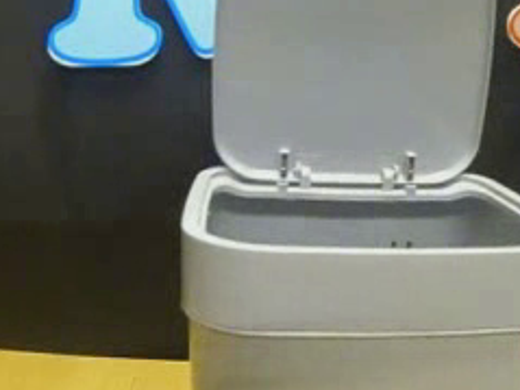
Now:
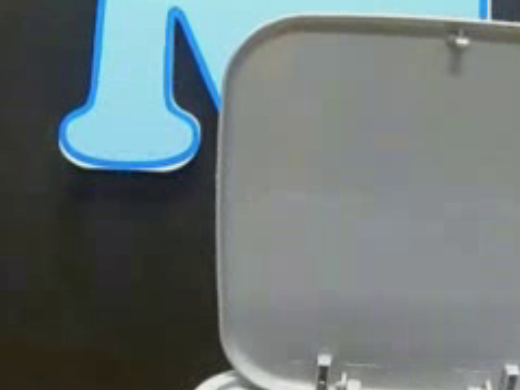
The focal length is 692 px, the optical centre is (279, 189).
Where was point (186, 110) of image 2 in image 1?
[151, 18]
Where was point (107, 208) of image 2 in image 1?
[85, 101]
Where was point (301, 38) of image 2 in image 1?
out of view
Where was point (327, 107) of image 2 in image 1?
out of view
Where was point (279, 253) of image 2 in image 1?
[256, 80]
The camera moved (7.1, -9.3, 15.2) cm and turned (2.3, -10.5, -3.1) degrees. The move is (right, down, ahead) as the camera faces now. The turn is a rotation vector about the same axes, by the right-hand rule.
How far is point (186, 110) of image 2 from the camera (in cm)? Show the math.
In image 1: (151, 18)
Lens distortion: too large to triangulate
Depth ≈ 48.7 cm
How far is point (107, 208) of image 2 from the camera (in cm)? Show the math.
In image 1: (85, 101)
Lens distortion: too large to triangulate
Depth ≈ 51.9 cm
